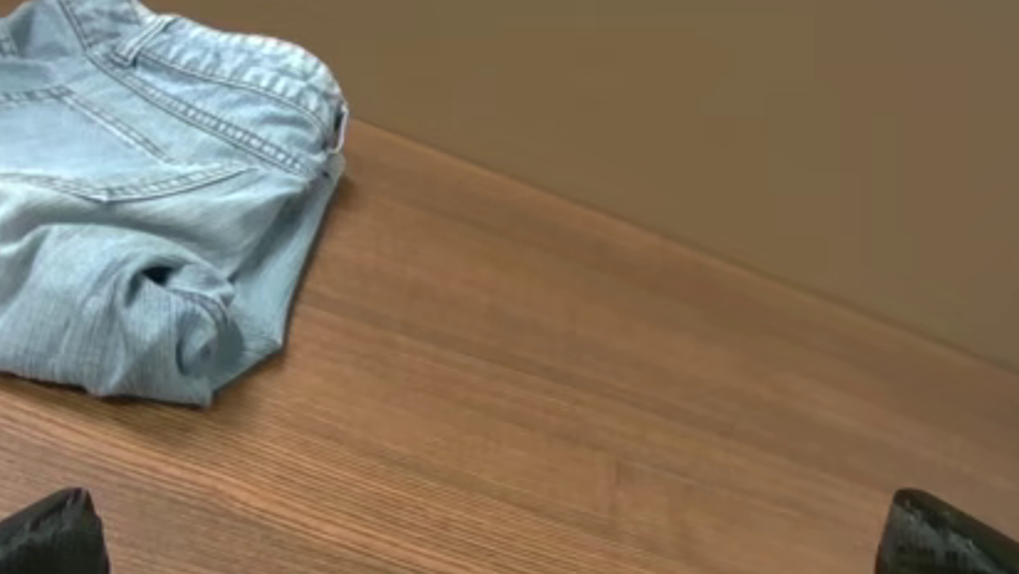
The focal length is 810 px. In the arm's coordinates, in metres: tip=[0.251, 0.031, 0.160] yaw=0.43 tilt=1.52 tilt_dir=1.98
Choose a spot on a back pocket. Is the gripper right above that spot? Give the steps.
Back pocket: at (33, 137)
Where the gripper would land: below the picture
Gap right in the picture ≈ -0.184 m
Gap up in the picture ≈ 0.289 m
Picture right, in the arm's axes = (cos(yaw), sin(yaw)) = (cos(0.43), sin(0.43)) = (0.909, 0.417)
Picture up, in the arm's axes = (-sin(yaw), cos(yaw)) = (-0.417, 0.909)
Move = gap right × picture right + gap up × picture up = -0.184 × (0.909, 0.417) + 0.289 × (-0.417, 0.909) = (-0.288, 0.186) m
New position = tip + move = (0.251, 0.031) + (-0.288, 0.186) = (-0.037, 0.217) m
Distance to move = √((-0.288)² + 0.186²) = 0.343 m
Lined up (within 0.02 m)? 0.343 ≥ 0.02, so no
